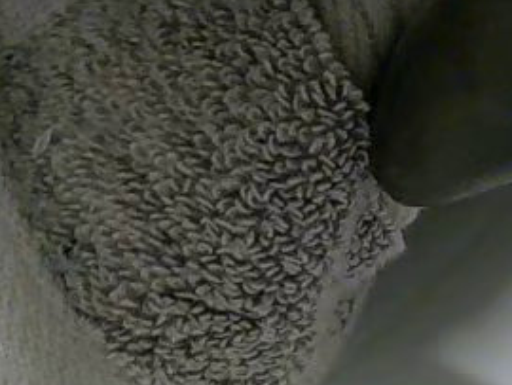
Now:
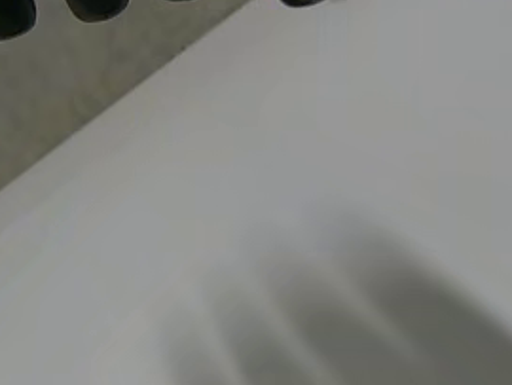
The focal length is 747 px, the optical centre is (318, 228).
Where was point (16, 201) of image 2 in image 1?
out of view
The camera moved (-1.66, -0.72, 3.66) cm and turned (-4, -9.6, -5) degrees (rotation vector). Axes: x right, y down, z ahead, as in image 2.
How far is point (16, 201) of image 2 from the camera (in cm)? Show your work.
Match in image 1: out of view, so can't triangulate
Depth by eye ≈ 60.0 cm
